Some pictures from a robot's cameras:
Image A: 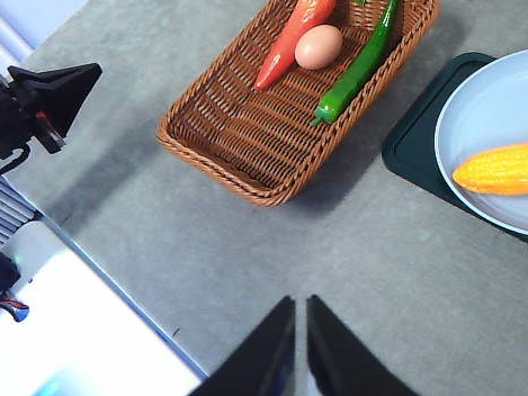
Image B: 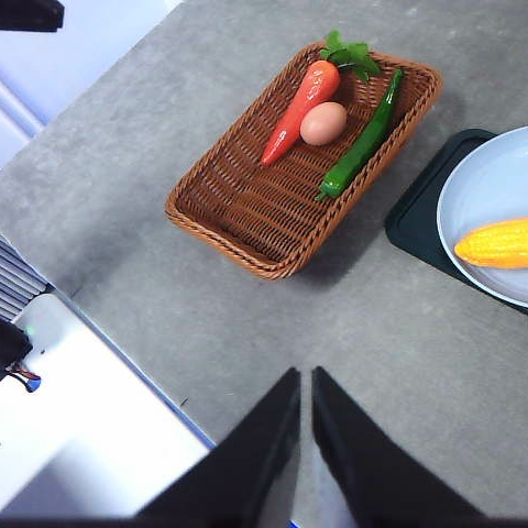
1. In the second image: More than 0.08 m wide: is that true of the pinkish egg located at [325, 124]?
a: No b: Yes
a: No
